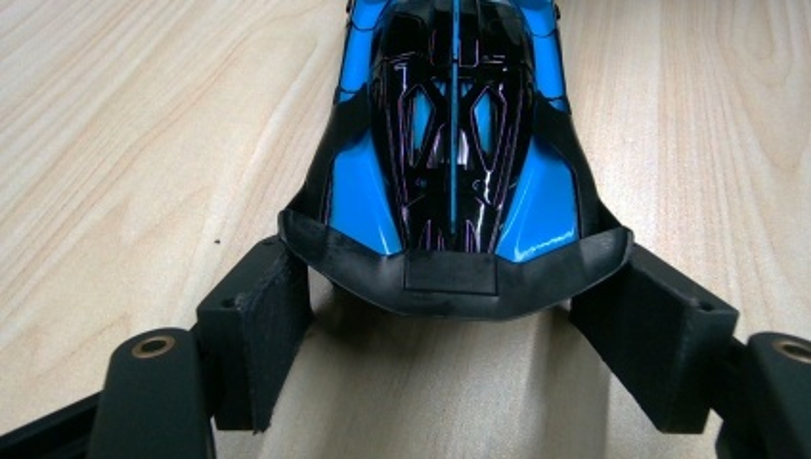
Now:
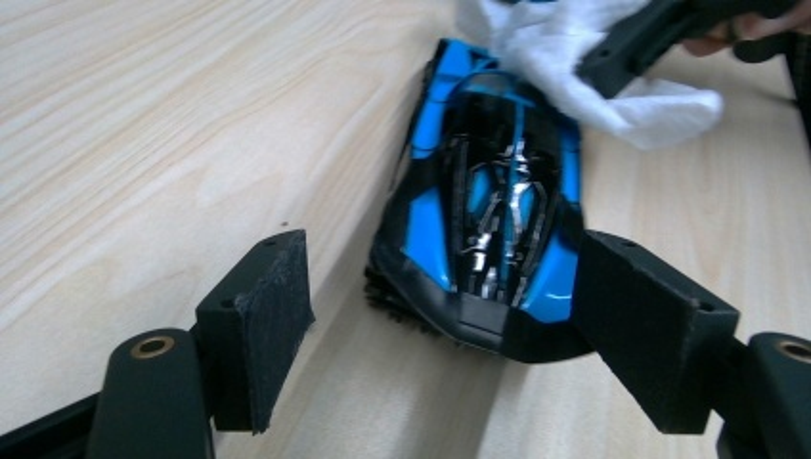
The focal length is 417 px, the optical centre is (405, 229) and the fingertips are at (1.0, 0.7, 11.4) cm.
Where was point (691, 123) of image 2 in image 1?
out of view
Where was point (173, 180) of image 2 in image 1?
[94, 223]
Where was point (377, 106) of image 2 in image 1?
[314, 72]
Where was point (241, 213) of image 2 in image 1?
[170, 241]
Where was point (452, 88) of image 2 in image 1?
[382, 8]
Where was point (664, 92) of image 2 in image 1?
out of view
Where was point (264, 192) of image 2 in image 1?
[193, 210]
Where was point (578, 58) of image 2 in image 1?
out of view
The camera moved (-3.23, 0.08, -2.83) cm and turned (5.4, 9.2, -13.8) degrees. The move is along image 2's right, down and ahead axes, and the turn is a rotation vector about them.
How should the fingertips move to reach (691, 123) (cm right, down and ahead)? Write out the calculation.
Same point in image 1: out of view, so can't triangulate
Depth by eye ≈ 13.8 cm
Right of the camera ≈ 9.6 cm
Down from the camera ≈ -3.6 cm
From the fingertips = (right, down, depth) - fingertips = (9.6, -3.6, 13.8) - (1.0, 0.7, 11.4) = (8.6, -4.3, 2.4) cm
If I closed now, would that point be between the fingertips? no
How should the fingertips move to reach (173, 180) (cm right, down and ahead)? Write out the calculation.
Same point in image 1: (94, 223)
Lens distortion: small
With the camera's turn undone = (94, 223) rotated by (-5.4, -9.2, 13.8) degrees = (-15, 170)
Disparity in x = -15 - 173 = -188 px
Pixels from centre = -15 - 405 = -420 px
Depth = (focal length · move right - pixels from centre · move ahead) / disparity = (417 · (-3.23) - (-420) · (-2.83)) / (-188) = (-1346.91 - 1188.6) / (-188) = -2535.51 / (-188) = 13.5 cm
Right of the camera = (x - centre x) · depth / focal length = (173 - 405) · 13.5 / 417 = -7.5 cm
Down from the camera = (y - centre y) · depth / focal length = (180 - 229) · 13.5 / 417 = -1.6 cm
From the fingertips = (right, down, depth) - fingertips = (-7.5, -1.6, 13.5) - (1.0, 0.7, 11.4) = (-8.5, -2.3, 2.1) cm
If I closed now, would that point be between the fingertips? no
